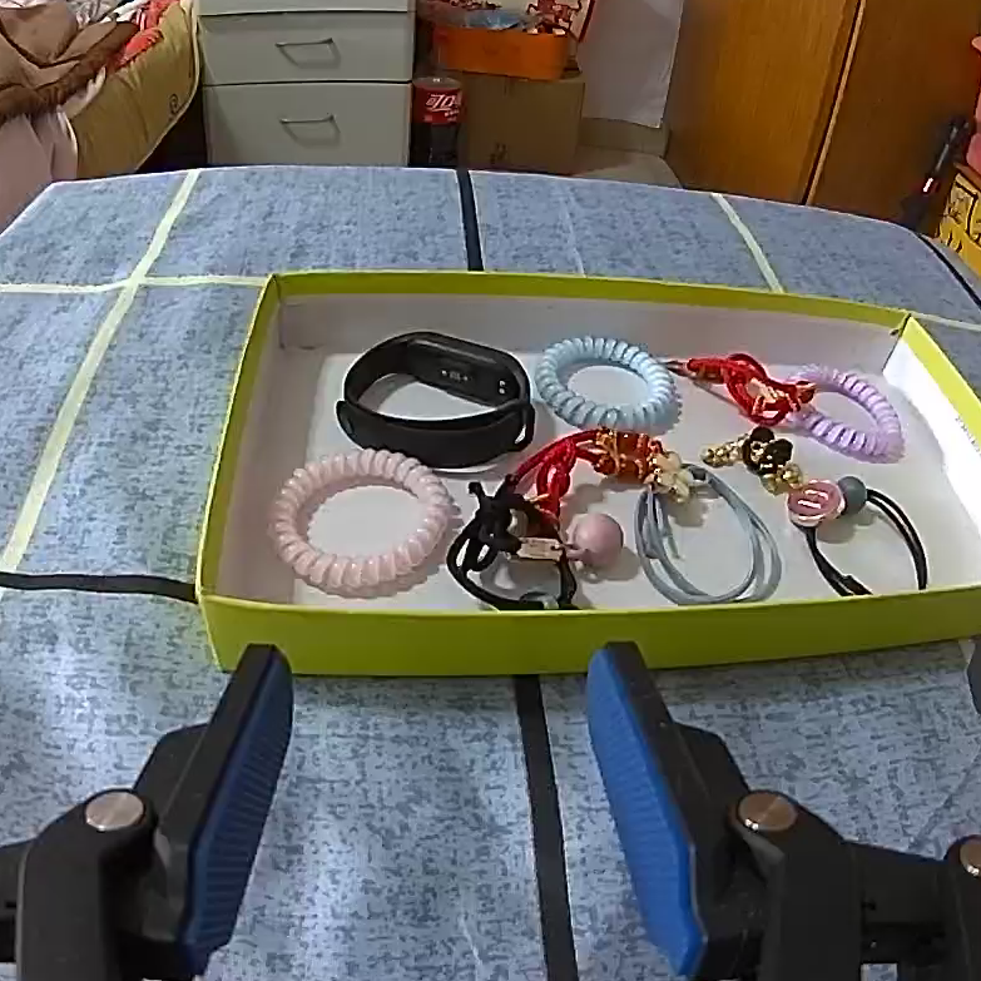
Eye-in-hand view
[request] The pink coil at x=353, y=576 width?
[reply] 5.3cm
